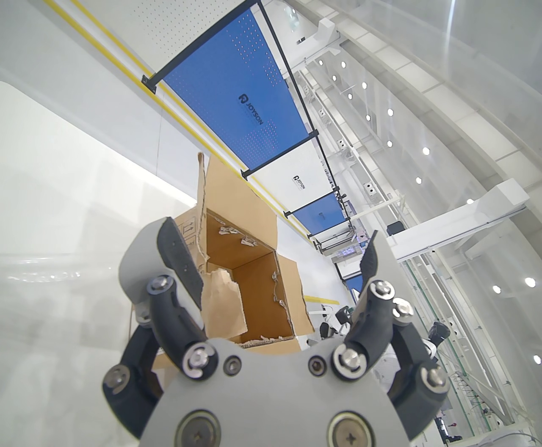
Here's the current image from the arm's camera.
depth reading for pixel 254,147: 2.58 metres
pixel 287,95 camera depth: 2.11 metres
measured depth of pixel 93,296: 0.29 metres
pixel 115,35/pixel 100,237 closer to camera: Pixel 100,237
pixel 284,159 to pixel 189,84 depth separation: 1.04 metres
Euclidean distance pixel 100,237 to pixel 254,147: 2.45 metres
